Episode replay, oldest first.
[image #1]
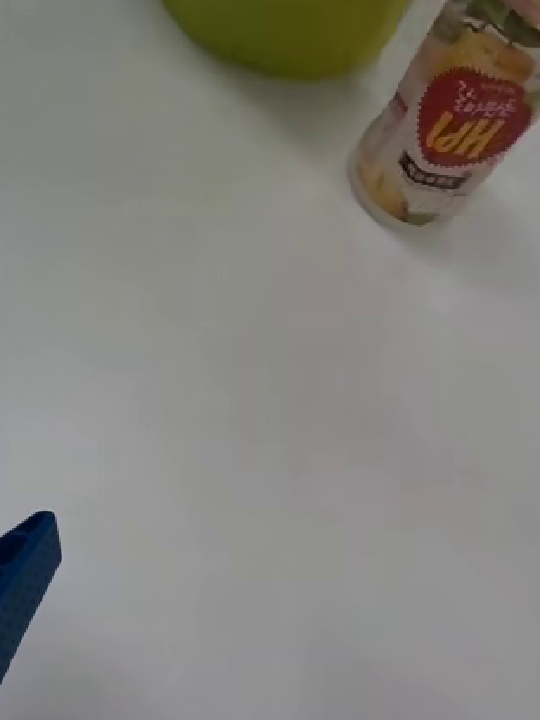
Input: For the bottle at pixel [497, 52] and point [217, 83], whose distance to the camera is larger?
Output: point [217, 83]
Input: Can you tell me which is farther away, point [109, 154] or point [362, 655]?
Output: point [109, 154]
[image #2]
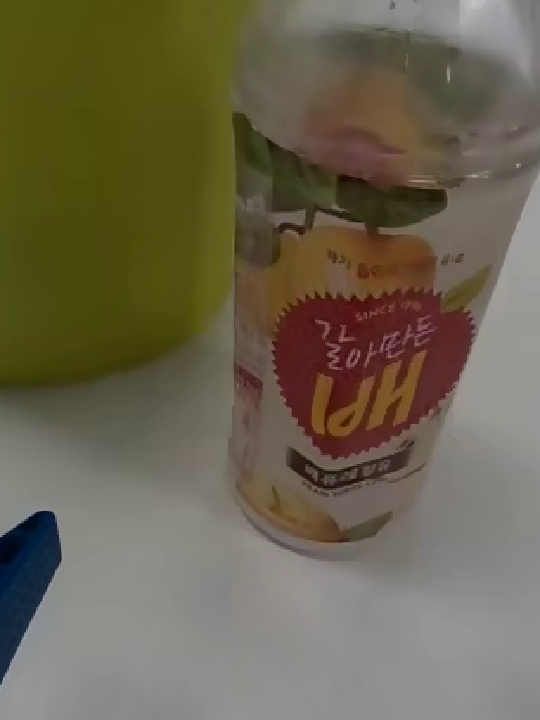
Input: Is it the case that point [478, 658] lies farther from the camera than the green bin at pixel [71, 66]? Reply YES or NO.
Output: YES
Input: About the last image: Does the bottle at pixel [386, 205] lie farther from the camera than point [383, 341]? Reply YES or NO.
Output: NO
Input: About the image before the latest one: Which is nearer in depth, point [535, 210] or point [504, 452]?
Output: point [504, 452]
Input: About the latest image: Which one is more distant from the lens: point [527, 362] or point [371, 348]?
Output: point [527, 362]
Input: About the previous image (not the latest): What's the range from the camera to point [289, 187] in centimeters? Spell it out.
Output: thirty-six centimetres
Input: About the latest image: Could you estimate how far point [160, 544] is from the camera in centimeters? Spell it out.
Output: twenty-two centimetres
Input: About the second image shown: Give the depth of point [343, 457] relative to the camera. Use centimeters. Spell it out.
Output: eighteen centimetres
